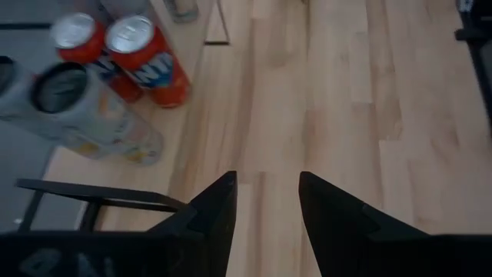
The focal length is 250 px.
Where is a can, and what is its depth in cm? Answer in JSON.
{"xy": [141, 51], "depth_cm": 27.7}
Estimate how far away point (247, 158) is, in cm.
48.9
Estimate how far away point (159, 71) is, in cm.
30.5
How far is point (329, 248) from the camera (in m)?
0.077
